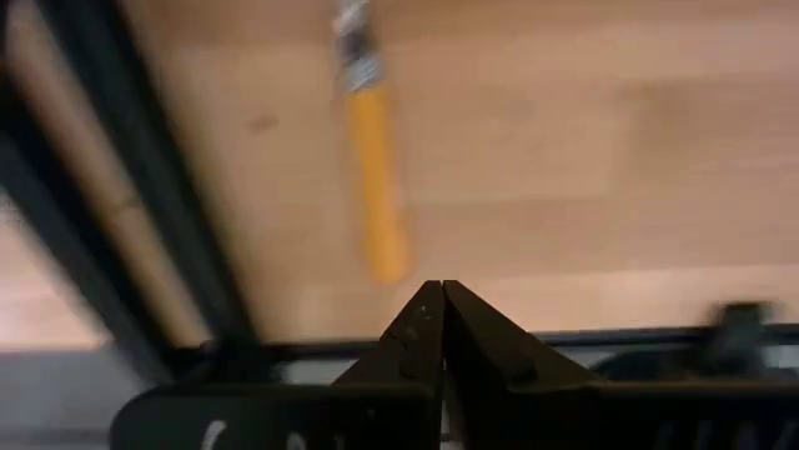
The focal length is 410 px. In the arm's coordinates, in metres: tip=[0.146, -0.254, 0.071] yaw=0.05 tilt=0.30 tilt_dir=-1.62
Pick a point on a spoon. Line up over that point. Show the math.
Spoon: pixel (372, 163)
Where the gripper would land: (432, 159)
Gap right in the picture ≈ -0.025 m
Gap up in the picture ≈ -0.002 m
Picture right, in the arm's axes = (cos(yaw), sin(yaw)) = (cos(0.05), sin(0.05)) = (0.999, 0.050)
Picture up, in the arm's axes = (-sin(yaw), cos(yaw)) = (-0.050, 0.999)
Move = gap right × picture right + gap up × picture up = -0.025 × (0.999, 0.050) + (-0.002) × (-0.050, 0.999) = (-0.025, -0.003) m
New position = tip + move = (0.146, -0.254) + (-0.025, -0.003) = (0.121, -0.257) m
Distance to move = √((-0.025)² + (-0.003)²) = 0.025 m
Already lined up (within 0.02 m)? 0.025 ≥ 0.02, so no
